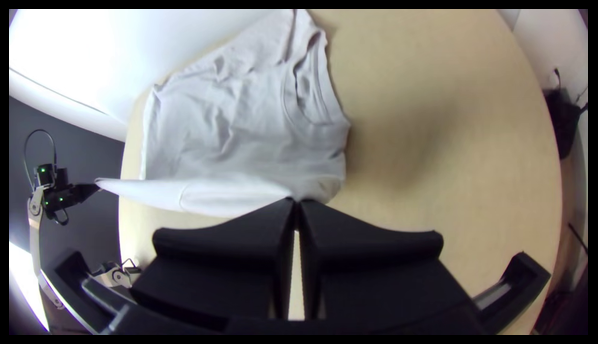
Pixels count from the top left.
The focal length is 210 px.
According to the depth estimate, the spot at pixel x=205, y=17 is 0.397m from the camera.
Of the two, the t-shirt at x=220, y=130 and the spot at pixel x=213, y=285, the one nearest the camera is the spot at pixel x=213, y=285.
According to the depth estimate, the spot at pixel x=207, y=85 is 0.413m from the camera.
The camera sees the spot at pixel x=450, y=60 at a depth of 0.212m.
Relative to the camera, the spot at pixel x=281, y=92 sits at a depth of 0.301m.
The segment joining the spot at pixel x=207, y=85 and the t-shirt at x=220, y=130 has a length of 0.138m.
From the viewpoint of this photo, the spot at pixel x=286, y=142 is 0.277m away.
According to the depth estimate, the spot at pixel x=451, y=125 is 0.199m from the camera.
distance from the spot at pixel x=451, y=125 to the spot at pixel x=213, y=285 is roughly 0.268m
